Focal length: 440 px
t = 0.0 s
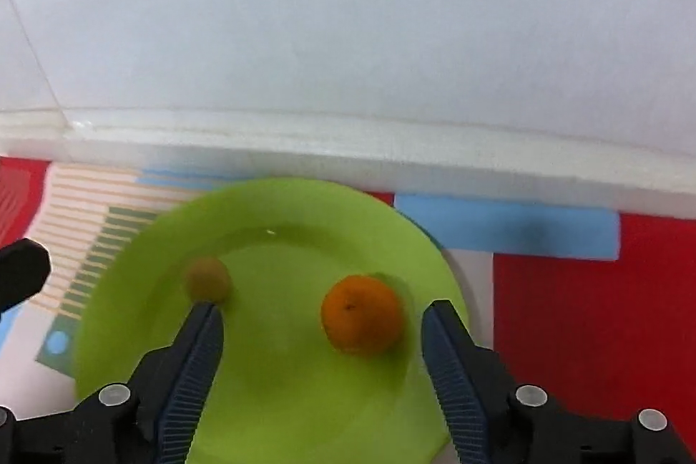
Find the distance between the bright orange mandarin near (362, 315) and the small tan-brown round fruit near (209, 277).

Roughly 0.090 m.

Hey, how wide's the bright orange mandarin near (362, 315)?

Roughly 0.042 m.

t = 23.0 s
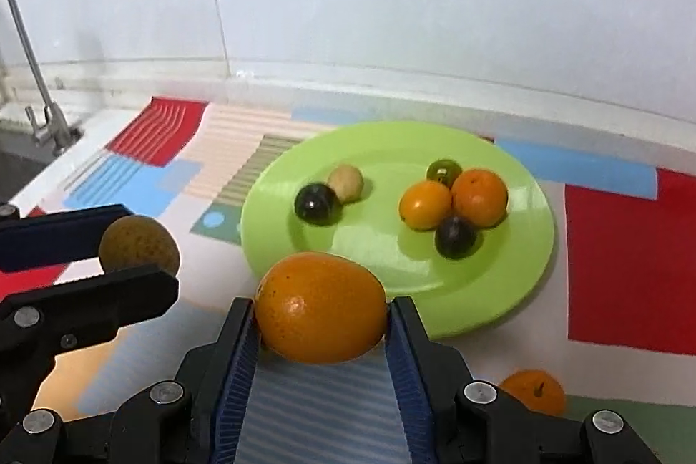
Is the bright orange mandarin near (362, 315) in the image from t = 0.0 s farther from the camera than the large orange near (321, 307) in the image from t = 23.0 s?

Yep.

